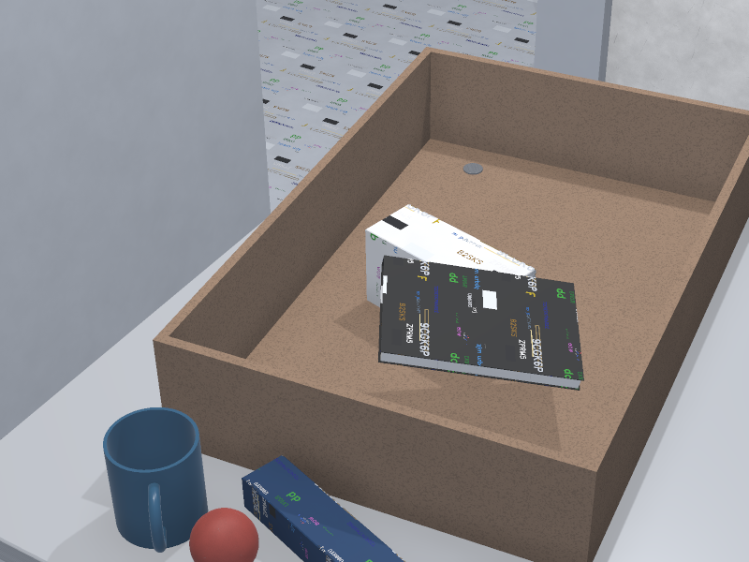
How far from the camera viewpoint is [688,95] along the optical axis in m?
2.803

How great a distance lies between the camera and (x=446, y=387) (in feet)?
4.454

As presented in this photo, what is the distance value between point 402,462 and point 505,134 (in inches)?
23.83

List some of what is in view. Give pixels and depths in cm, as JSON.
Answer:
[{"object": "ball", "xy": [224, 537], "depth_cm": 113.9}, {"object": "mug", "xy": [158, 494], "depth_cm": 114.5}]

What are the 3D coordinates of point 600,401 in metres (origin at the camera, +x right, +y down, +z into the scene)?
(0.212, 0.113, 1.338)

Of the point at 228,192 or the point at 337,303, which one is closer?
the point at 337,303

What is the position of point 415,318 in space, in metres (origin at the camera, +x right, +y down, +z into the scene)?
(0.036, 0.034, 1.265)

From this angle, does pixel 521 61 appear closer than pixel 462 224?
No

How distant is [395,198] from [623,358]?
36.3cm

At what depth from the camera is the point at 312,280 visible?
1499 millimetres

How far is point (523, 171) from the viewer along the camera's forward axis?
1.666 m

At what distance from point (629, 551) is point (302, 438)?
290 millimetres

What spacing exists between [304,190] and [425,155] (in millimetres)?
307

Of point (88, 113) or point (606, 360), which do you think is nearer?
point (606, 360)

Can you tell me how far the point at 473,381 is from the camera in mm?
1364

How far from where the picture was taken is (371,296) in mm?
1461

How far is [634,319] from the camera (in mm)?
1437

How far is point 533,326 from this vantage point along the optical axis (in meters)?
1.285
